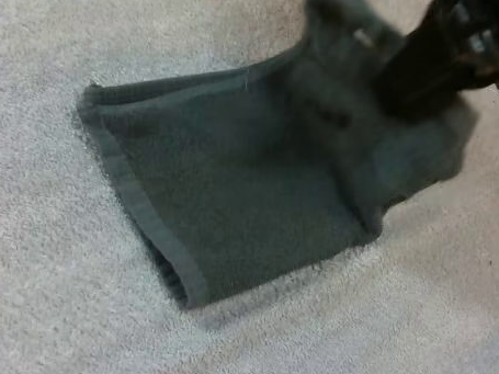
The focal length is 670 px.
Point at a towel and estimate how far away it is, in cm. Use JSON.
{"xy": [258, 170], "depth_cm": 43.4}
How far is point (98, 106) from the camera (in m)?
0.392
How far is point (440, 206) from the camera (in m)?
0.528
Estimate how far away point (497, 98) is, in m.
0.632
